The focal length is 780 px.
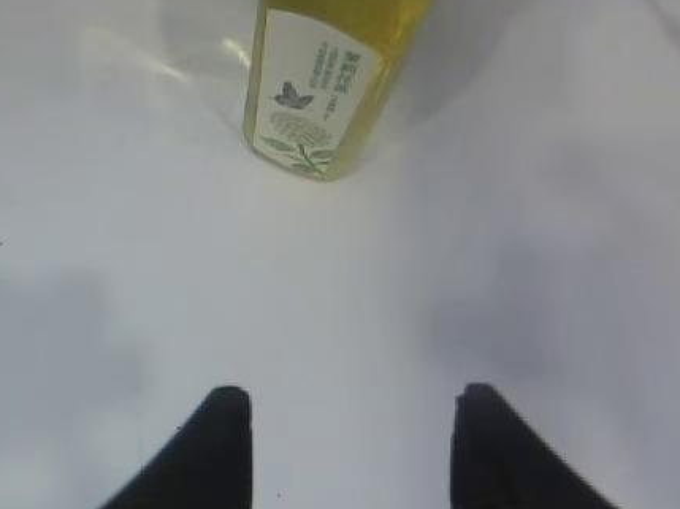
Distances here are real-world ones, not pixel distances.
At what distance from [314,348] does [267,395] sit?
0.03 meters

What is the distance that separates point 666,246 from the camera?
41.5 cm

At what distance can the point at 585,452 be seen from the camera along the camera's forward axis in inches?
14.63

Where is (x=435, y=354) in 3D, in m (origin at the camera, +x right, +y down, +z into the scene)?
(0.045, 0.048, 0.373)

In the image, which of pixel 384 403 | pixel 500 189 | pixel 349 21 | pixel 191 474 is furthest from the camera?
pixel 500 189

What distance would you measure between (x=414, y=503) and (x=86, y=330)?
164 millimetres

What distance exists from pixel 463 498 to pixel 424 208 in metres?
0.29

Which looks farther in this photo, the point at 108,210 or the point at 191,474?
the point at 108,210

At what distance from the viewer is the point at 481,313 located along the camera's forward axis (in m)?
0.38

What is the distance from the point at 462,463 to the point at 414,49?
345mm

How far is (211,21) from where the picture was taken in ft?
1.34

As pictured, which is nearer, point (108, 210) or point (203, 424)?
point (203, 424)

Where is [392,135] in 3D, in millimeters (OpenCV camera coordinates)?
(27, -62, 406)

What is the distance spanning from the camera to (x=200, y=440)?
9.9 centimetres

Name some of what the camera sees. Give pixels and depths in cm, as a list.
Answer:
- bottle (340, 38): 27.5 cm

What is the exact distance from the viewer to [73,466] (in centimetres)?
33.0

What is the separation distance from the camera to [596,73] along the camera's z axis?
17.41 inches

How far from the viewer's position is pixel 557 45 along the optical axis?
44.4 cm
